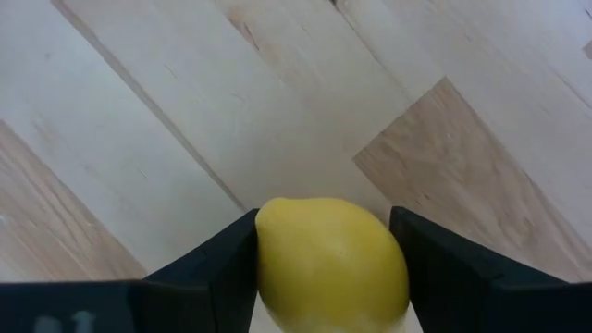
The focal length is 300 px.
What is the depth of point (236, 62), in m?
0.110
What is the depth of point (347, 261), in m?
0.073
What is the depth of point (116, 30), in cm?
10.9
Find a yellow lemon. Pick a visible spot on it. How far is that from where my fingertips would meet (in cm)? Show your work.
Where the fingertips would meet: at (326, 222), depth: about 11.0 cm
Yellow lemon: at (334, 283), depth: about 7.1 cm
Forward = object depth - fingertip depth = 7.1 - 11.0 = -3.9 cm
Right of the fingertips: about -0.2 cm
Down from the fingertips: about 0.8 cm
Distance = sqrt(forward^2 + right^2 + down^2) = sqrt((-3.9)^2 + (-0.2)^2 + 0.8^2) = 4.0 cm
